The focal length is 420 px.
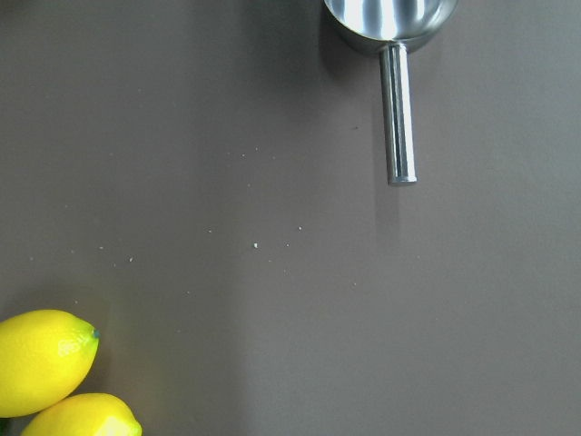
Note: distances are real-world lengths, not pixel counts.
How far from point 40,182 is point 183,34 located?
161mm

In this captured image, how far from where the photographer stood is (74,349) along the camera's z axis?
28.6 cm

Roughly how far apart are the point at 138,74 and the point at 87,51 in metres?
0.043

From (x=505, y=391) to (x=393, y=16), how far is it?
303 mm

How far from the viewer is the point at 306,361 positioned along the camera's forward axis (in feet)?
1.085

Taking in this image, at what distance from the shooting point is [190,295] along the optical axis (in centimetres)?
32.9

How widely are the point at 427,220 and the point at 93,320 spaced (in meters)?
0.274

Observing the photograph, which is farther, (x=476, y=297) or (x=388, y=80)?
(x=476, y=297)

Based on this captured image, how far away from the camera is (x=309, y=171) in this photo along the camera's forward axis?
1.081 feet

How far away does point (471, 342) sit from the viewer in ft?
1.090

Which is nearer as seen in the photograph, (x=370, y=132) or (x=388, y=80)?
(x=388, y=80)

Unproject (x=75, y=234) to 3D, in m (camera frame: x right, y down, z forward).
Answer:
(-0.169, 0.014, 0.328)

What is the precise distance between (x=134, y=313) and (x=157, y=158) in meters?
0.123

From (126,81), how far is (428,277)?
0.282 meters

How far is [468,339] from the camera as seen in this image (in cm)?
33.2

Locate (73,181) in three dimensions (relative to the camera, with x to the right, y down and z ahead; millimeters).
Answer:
(-170, -28, 327)

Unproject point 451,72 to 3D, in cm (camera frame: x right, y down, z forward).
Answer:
(12.6, -11.4, 33.0)

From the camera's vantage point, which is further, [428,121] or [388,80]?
[428,121]

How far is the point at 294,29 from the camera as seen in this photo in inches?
12.91

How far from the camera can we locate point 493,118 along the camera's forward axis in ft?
1.085

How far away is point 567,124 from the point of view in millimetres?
332
